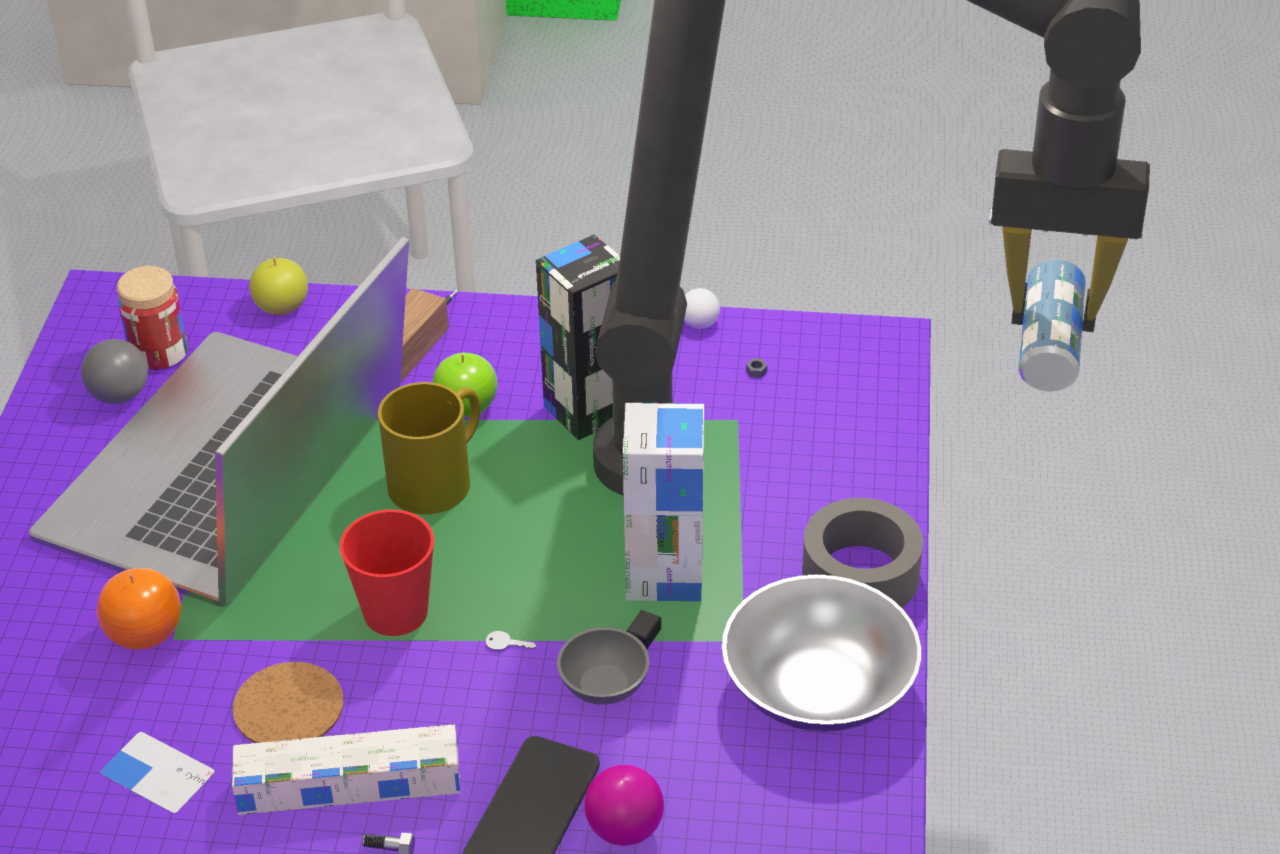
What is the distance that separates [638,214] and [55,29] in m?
2.335

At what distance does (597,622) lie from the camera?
202.5 cm

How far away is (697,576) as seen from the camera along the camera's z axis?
2.019 metres

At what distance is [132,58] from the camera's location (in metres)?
3.979

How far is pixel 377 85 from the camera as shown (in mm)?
3199

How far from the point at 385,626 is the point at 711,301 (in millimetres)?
537

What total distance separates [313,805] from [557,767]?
0.211 metres

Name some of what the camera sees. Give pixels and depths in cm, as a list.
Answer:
- ball [114,371]: 221.2 cm
- bowl [821,652]: 199.0 cm

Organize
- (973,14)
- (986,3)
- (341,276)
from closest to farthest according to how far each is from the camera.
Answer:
(986,3)
(341,276)
(973,14)

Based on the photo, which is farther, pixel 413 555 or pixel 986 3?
pixel 413 555

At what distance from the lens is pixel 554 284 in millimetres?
2104

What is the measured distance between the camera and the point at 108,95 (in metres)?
4.009

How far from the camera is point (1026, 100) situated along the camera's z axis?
3.963m

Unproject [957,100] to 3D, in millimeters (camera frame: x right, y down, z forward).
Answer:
(575, -591, 3965)

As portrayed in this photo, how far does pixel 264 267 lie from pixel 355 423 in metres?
0.258

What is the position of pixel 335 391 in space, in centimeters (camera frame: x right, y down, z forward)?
(-29.0, -3.4, 208.6)

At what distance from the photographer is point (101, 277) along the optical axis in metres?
2.413

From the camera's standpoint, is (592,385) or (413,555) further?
(592,385)
